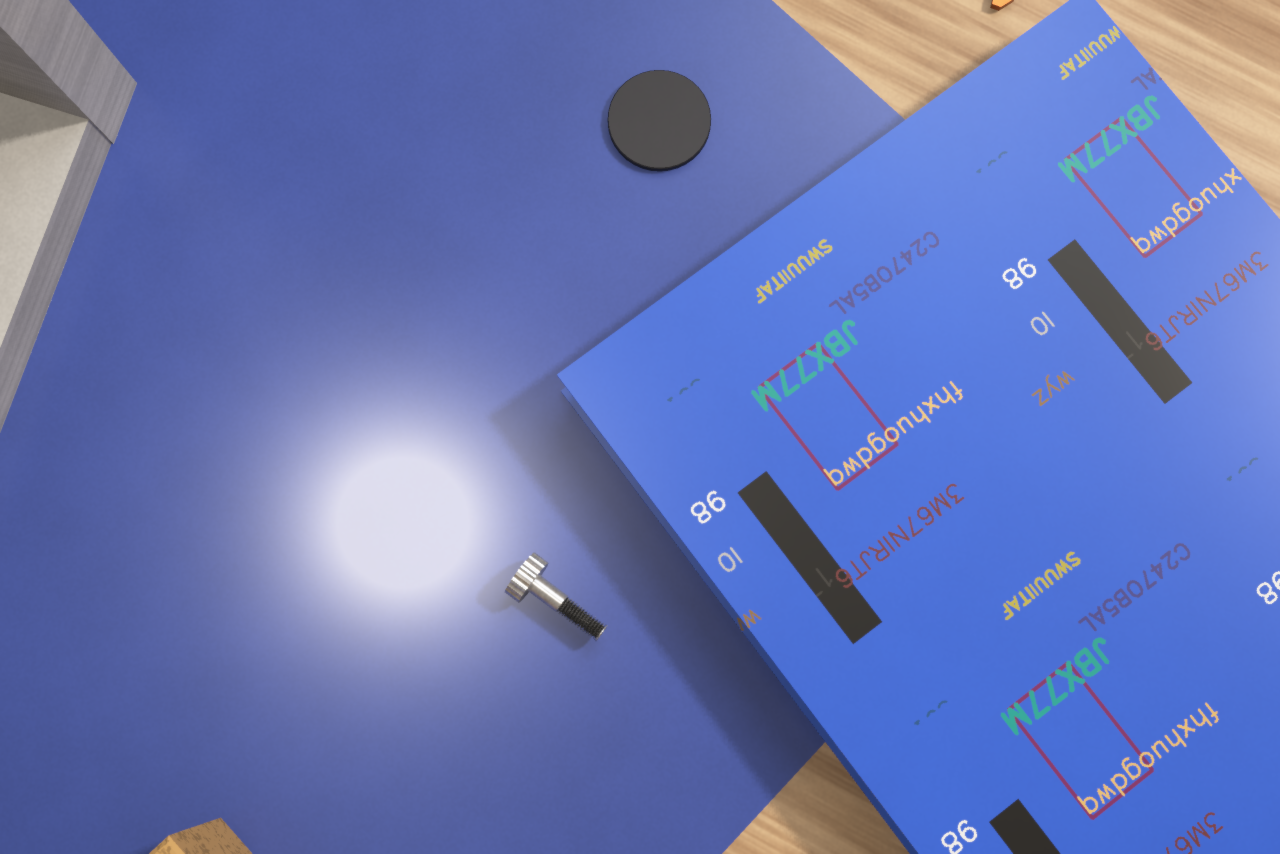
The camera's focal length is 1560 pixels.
the spot at pixel column 891, row 794 observed depth:
28.3 centimetres
sensor-to-coin at column 659, row 120 distance:
32.0 centimetres
camera range to the bolt at column 550, row 595:
30.0 centimetres
estimated 3D distance, the bolt at column 550, row 595 to the coin at column 659, row 120:
10.0 centimetres
distance between the spot at pixel column 66, row 50 and the spot at pixel column 176, row 339:
5.9 centimetres
distance camera to the spot at pixel column 843, row 349:
29.6 centimetres
the spot at pixel column 524, row 139 depth:
32.1 centimetres
the spot at pixel column 66, row 50 distance from viewpoint:
28.8 centimetres
